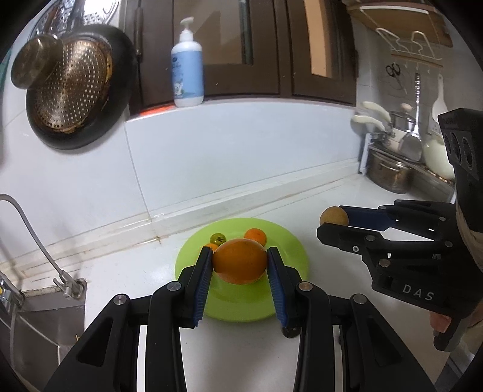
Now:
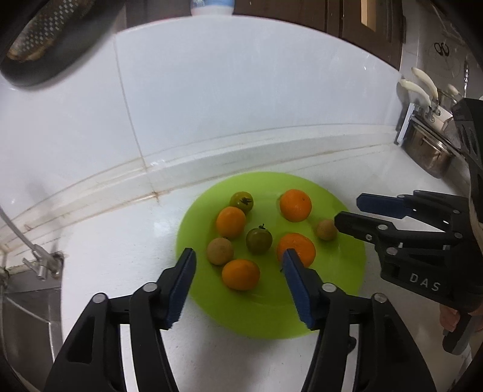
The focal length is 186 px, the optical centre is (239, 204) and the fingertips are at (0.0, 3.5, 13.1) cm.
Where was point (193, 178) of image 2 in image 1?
[184, 227]
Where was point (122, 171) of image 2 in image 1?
[132, 221]
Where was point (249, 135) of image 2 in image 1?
[222, 192]
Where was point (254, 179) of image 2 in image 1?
[227, 224]
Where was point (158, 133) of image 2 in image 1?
[158, 195]
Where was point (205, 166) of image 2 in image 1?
[192, 218]
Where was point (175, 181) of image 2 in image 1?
[171, 228]
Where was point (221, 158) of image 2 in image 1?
[203, 211]
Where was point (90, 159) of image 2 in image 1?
[109, 211]
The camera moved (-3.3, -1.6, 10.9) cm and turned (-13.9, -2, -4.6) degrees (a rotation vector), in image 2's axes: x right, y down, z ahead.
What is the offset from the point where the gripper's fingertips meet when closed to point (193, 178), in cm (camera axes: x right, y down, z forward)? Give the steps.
Same point in image 1: (184, 227)
Lens distortion: small
With the camera's turn undone = (184, 227) rotated by (13.9, 2, 4.6) degrees = (191, 177)
Parallax in x = 191 - 193 = -2 px, too small to triangulate
Depth ~ 28.1 cm
Right of the camera ~ -7.1 cm
Down from the camera ~ -4.0 cm
From the fingertips = (right, down, depth) - fingertips = (-7.1, -4.0, 28.1) - (0.0, 3.5, 13.1) = (-7.1, -7.5, 15.0) cm
Between the fingers? no
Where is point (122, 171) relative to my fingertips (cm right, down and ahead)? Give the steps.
Same point in image 1: (132, 221)
Lens distortion: too large to triangulate
Depth ~ 23.4 cm
Right of the camera ~ -17.5 cm
Down from the camera ~ -4.9 cm
From the fingertips = (right, down, depth) - fingertips = (-17.5, -4.9, 23.4) - (0.0, 3.5, 13.1) = (-17.5, -8.4, 10.3) cm
Between the fingers? no
